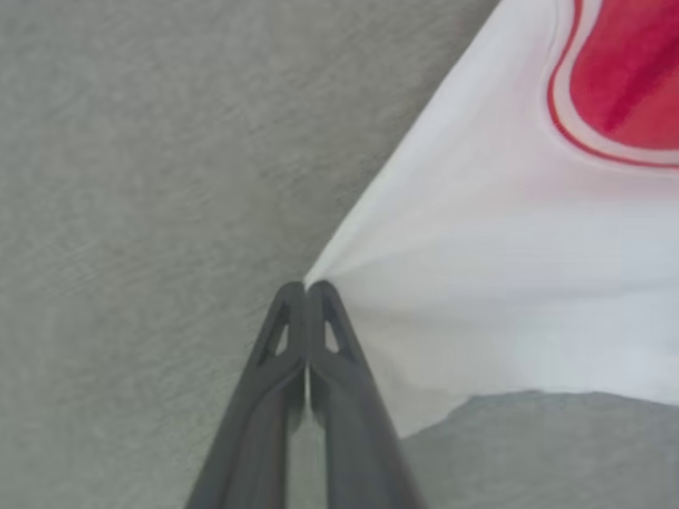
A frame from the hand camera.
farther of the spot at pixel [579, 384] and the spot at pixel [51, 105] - the spot at pixel [51, 105]
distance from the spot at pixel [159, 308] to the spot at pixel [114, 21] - 112 millimeters
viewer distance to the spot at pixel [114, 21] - 169 millimeters
